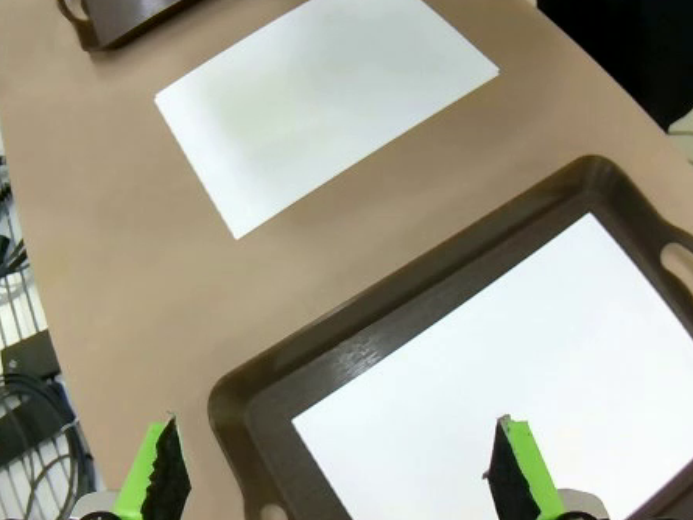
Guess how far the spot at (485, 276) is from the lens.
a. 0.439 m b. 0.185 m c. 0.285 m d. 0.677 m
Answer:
a
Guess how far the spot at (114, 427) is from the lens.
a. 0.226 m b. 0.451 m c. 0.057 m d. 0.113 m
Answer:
b
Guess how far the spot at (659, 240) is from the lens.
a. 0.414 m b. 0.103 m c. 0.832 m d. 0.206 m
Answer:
a
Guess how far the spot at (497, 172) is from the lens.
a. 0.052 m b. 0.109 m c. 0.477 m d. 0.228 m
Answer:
c
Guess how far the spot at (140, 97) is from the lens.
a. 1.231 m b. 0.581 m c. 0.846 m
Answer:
b
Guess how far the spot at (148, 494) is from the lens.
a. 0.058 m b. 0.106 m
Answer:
b
